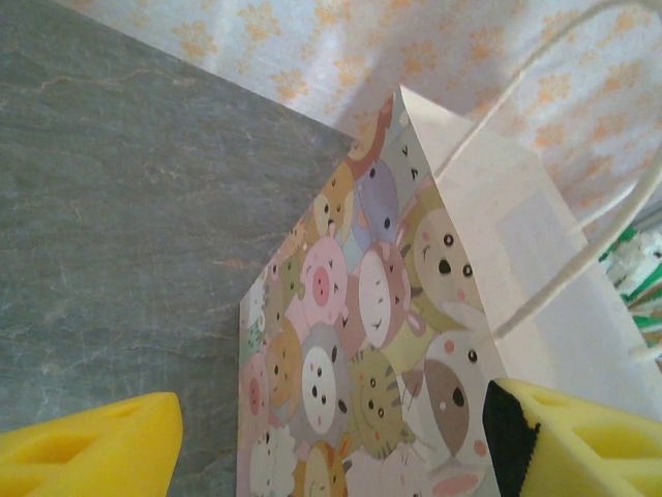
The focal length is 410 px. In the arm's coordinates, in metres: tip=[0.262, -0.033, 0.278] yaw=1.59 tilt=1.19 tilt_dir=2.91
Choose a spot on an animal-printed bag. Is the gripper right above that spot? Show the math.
Animal-printed bag: pixel (383, 318)
Going straight down, the gripper lands: below the image
Offset right in the image ≈ 0.065 m
Offset up in the image ≈ 0.068 m
Image right, in the arm's axes = (cos(yaw), sin(yaw)) = (cos(1.59), sin(1.59)) = (-0.019, 1.000)
Image up, in the arm's axes = (-sin(yaw), cos(yaw)) = (-1.000, -0.019)
Move = offset right × image right + offset up × image up = 0.065 × (-0.019, 1.000) + 0.068 × (-1.000, -0.019) = (-0.069, 0.064) m
Goal = tip + move = (0.262, -0.033) + (-0.069, 0.064) = (0.193, 0.031) m
Distance to move = √((-0.069)² + 0.064²) = 0.094 m
Lined up (within 0.02 m)? 0.094 ≥ 0.02, so no
